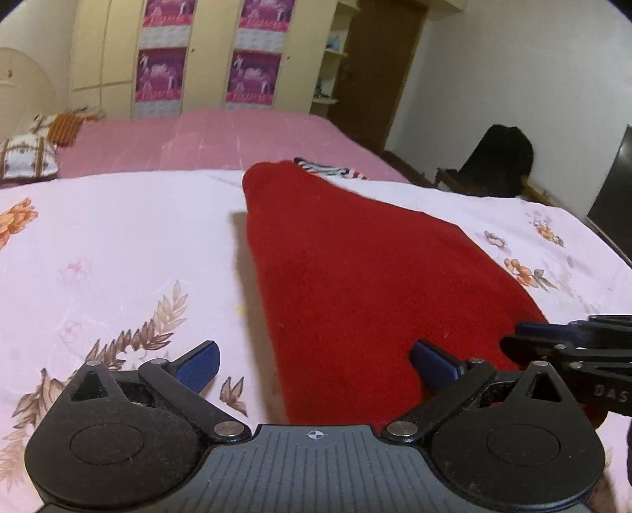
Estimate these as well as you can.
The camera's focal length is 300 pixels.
<question>is point [416, 124] nearer to camera compared to point [156, 293]</question>
<answer>No</answer>
<question>At which pixel can you see the pink bed, and how far away, in feet?</question>
<answer>[221, 138], 3.5 ft</answer>
<question>Give the depth of the floral white bed sheet at [119, 245] relative to the camera. I need it in feet.</question>
<answer>0.6 ft</answer>
<question>Is a red garment visible?</question>
<answer>Yes</answer>
<question>Report the depth value at point [365, 120]. I need it in feet.</question>
<answer>9.5 ft</answer>
